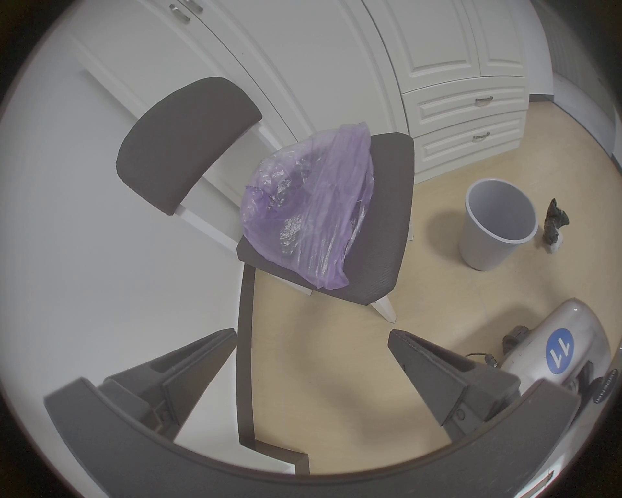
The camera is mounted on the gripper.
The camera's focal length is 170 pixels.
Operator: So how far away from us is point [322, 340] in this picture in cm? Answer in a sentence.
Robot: From the viewpoint of this photo, point [322, 340] is 61.3 cm away.
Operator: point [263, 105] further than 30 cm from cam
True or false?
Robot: True
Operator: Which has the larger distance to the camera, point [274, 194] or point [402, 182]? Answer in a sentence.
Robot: Between point [402, 182] and point [274, 194], the one that lies farther from the camera is point [274, 194].
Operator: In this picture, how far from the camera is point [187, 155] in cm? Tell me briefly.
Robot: The photo places point [187, 155] at a depth of 28.3 cm.
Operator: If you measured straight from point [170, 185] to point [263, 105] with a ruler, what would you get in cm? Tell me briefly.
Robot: The distance separating point [170, 185] and point [263, 105] is roughly 38.2 cm.
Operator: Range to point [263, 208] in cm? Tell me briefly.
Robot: The z-distance from the camera to point [263, 208] is 34.3 cm.
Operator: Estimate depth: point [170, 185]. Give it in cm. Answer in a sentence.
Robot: Relative to the camera, point [170, 185] sits at a depth of 26.9 cm.
